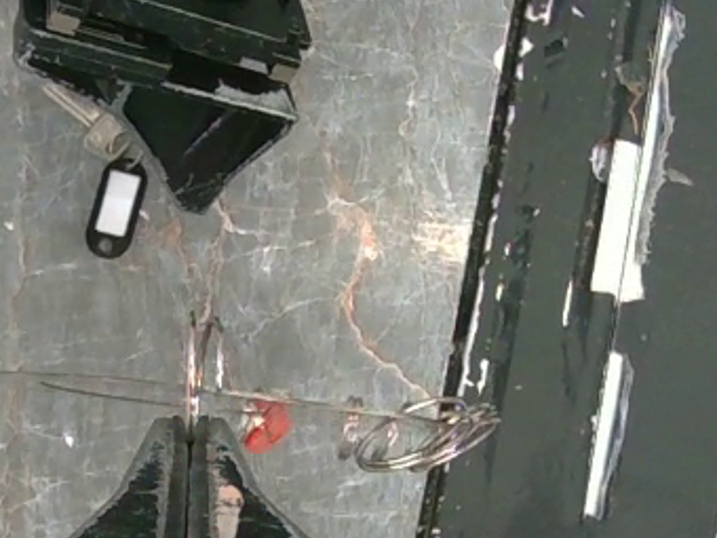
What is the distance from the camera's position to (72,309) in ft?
1.34

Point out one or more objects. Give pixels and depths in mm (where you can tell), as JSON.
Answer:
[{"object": "keyring", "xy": [117, 209]}, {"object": "red key", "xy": [262, 427], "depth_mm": 403}]

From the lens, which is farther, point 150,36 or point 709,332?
point 709,332

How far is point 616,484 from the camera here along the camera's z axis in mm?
404

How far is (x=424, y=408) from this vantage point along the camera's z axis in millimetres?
409

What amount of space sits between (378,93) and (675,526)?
0.748 feet

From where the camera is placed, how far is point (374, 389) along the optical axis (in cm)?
41.0

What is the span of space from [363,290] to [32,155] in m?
0.17

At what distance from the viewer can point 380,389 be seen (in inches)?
16.14

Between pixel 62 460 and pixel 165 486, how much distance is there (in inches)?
12.32

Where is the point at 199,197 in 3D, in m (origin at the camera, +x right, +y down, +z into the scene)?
(-0.067, -0.029, 0.374)

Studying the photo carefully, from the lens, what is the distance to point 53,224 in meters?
0.41

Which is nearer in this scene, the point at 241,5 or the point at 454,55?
the point at 241,5

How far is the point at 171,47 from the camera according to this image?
11.79 inches

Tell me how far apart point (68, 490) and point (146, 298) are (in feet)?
0.31

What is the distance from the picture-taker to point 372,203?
1.395ft

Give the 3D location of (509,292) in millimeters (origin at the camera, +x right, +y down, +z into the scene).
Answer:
(64, 11, 421)

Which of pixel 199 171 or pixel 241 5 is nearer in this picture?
pixel 241 5
